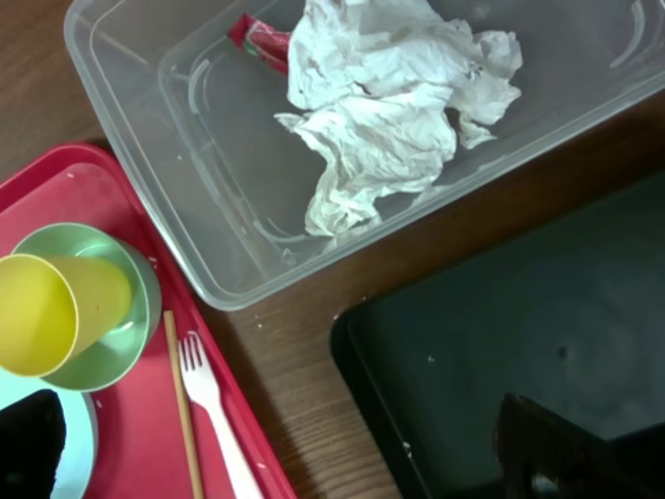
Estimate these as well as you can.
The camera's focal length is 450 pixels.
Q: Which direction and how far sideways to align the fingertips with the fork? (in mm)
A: 59 mm to the left.
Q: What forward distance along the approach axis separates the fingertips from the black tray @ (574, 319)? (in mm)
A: 176 mm.
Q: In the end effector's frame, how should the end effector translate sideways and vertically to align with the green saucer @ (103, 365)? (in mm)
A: 129 mm to the left, 141 mm down.
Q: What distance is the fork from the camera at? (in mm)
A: 338 mm.
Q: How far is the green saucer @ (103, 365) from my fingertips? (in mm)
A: 268 mm.
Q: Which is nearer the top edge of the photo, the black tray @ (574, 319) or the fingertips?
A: The black tray @ (574, 319).
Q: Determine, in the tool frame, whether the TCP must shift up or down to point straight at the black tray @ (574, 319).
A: Down.
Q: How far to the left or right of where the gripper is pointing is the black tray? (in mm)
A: 193 mm to the right.
